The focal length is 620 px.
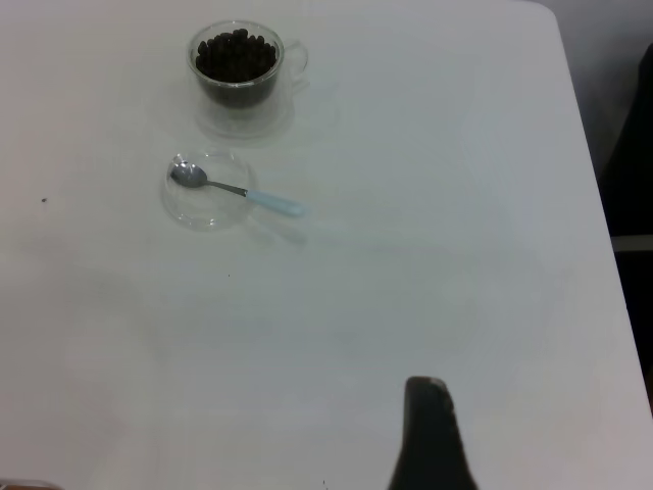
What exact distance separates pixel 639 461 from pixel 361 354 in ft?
0.704

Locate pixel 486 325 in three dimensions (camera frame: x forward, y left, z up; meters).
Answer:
(0.508, -0.135, -0.061)

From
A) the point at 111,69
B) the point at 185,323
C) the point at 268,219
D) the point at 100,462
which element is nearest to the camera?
the point at 100,462

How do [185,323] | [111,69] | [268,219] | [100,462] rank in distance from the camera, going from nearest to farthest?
[100,462]
[185,323]
[268,219]
[111,69]

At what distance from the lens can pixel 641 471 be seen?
45.1 centimetres

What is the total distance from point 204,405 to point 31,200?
0.253m

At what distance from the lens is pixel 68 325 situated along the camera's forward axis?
1.626 ft

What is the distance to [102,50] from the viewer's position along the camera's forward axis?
663mm

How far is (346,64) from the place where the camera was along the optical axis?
2.178ft

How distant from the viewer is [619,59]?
88.6 cm

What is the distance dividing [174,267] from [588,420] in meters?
0.348

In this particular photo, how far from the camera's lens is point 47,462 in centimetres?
44.1

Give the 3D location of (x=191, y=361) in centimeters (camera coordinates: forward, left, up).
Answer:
(48.3, 10.1, -8.7)

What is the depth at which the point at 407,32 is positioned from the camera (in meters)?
0.695

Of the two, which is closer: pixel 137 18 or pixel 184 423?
pixel 184 423

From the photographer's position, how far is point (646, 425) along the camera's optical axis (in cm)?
47.0

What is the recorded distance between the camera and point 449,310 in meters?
0.514

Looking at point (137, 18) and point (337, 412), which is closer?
point (337, 412)

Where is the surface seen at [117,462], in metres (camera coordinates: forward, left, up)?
(0.442, 0.143, -0.150)

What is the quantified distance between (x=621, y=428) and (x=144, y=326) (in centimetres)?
37.4

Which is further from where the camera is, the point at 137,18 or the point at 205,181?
the point at 137,18

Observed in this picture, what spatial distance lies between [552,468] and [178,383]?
0.923 feet

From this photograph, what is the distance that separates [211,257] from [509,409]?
0.883 ft
